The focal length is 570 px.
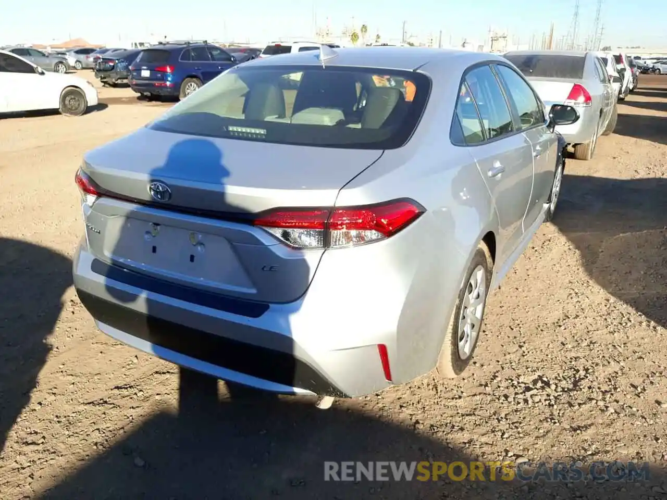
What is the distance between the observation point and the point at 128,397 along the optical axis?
2.94m

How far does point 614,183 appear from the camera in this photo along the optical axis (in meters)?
7.41

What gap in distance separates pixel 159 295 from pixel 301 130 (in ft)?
3.20

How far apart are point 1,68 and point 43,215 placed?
9.04 meters

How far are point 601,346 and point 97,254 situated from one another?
2.89m

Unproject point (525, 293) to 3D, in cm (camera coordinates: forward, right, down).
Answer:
(420, 142, 32)

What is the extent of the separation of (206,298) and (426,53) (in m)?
1.99

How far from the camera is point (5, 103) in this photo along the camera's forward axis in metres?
12.8

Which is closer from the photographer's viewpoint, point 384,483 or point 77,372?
point 384,483

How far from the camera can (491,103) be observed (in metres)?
3.43

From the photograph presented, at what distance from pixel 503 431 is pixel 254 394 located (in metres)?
1.25

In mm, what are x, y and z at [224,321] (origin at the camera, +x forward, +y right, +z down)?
(2219, -424, 280)

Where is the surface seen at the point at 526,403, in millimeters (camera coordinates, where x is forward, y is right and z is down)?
(2896, 983, 784)

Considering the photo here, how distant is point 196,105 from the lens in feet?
10.4

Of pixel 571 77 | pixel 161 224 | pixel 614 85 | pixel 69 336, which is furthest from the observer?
pixel 614 85

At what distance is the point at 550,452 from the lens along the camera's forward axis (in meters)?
2.56

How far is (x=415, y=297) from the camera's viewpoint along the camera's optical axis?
2.27 metres

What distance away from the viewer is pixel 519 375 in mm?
3143

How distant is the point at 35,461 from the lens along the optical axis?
2.51 meters

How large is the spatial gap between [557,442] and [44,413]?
2.47 metres

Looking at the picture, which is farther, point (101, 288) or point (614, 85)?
point (614, 85)

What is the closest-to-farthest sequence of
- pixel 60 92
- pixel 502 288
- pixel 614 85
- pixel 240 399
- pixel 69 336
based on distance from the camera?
pixel 240 399
pixel 69 336
pixel 502 288
pixel 614 85
pixel 60 92

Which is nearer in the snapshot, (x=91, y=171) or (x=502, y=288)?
(x=91, y=171)
